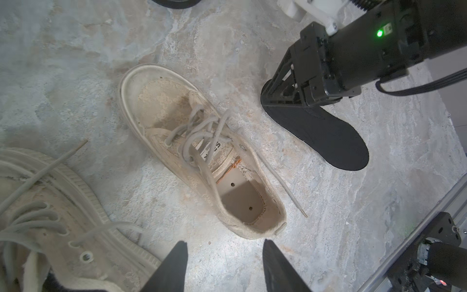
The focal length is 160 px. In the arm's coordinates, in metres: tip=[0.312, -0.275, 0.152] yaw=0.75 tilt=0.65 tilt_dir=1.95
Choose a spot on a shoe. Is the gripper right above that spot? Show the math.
Shoe: pixel (174, 120)
Going straight down, the gripper lands at: (201, 205)
Gap right in the picture ~ -0.037 m
Gap up in the picture ~ 0.101 m
Picture right, in the arm's axes = (cos(yaw), sin(yaw)) = (cos(0.75), sin(0.75)) = (0.732, 0.682)
Picture up, in the arm's axes = (-sin(yaw), cos(yaw)) = (-0.682, 0.732)
Move = gap right * picture right + gap up * picture up = -0.037 * (0.732, 0.682) + 0.101 * (-0.682, 0.732) = (-0.096, 0.049) m
Goal = tip + move = (0.312, -0.275) + (-0.096, 0.049) = (0.216, -0.226) m
Distance to move = sqrt((-0.096)**2 + 0.049**2) = 0.108 m
Lined up (within 0.02 m)? 0.108 >= 0.02, so no
